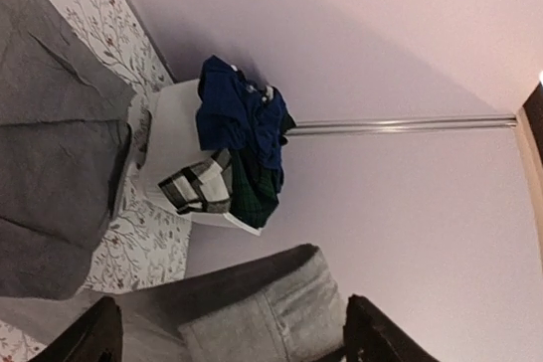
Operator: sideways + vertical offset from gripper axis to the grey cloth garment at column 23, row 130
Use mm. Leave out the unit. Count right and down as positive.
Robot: [-231, 40]
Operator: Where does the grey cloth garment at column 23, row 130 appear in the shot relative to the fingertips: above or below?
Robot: above
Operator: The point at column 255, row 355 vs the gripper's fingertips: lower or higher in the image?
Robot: lower
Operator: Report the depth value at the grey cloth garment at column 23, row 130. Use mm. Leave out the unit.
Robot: 326
